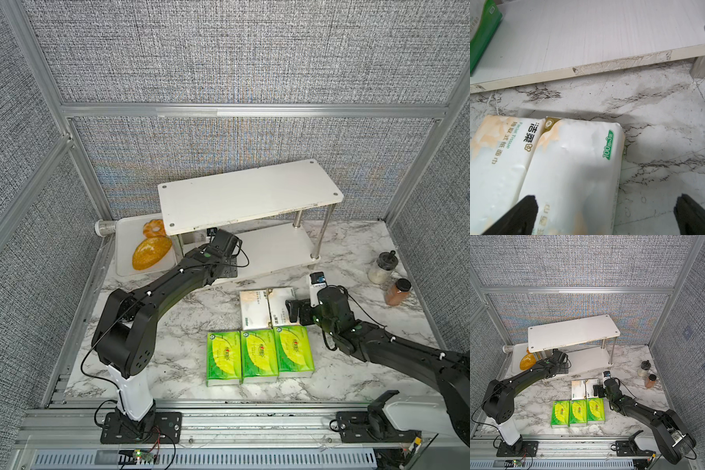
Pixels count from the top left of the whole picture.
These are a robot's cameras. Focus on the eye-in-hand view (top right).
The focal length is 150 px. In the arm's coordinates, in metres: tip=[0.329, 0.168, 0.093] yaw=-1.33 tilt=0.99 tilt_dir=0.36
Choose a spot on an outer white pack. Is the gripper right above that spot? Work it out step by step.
Outer white pack: at (574, 170)
Where the gripper would land: (614, 206)
Offset right in the picture ~ -0.035 m
Offset up in the picture ~ 0.027 m
Picture right, in the arm's axes = (cos(yaw), sin(yaw)) = (cos(-1.33), sin(-1.33)) = (0.238, -0.971)
Picture up, in the arm's axes = (-sin(yaw), cos(yaw)) = (0.971, 0.238)
Move = offset right * picture right + offset up * picture up = -0.035 * (0.238, -0.971) + 0.027 * (0.971, 0.238) = (0.018, 0.040) m
Goal = tip + move = (0.329, 0.168) + (0.018, 0.040) = (0.347, 0.208) m
Length of the move = sqrt(0.018**2 + 0.040**2) = 0.044 m
Lined up (within 0.02 m)? 0.044 >= 0.02, so no
